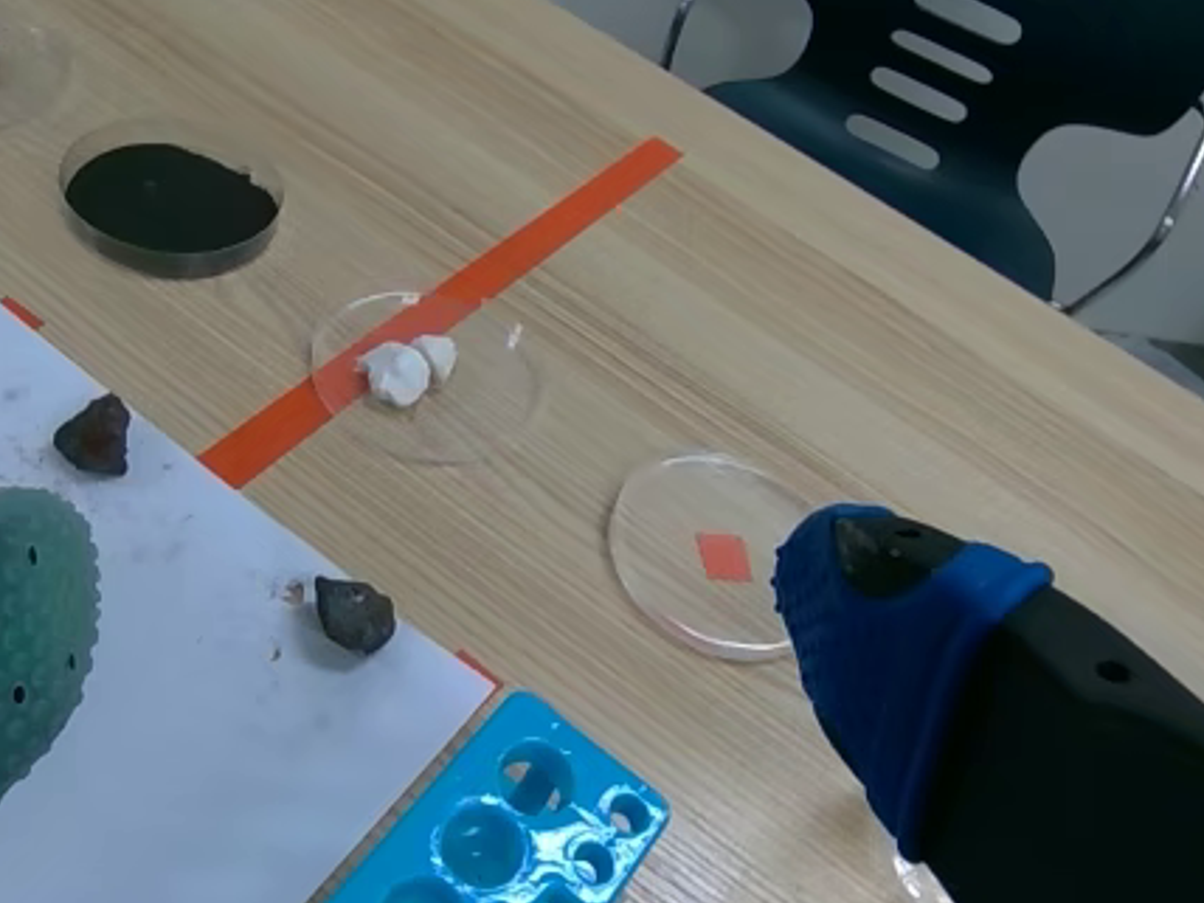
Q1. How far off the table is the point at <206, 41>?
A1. about 0.000 metres

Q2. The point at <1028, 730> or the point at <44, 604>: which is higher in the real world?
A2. the point at <1028, 730>

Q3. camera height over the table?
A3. about 0.320 metres

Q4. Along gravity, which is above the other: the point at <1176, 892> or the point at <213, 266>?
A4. the point at <1176, 892>

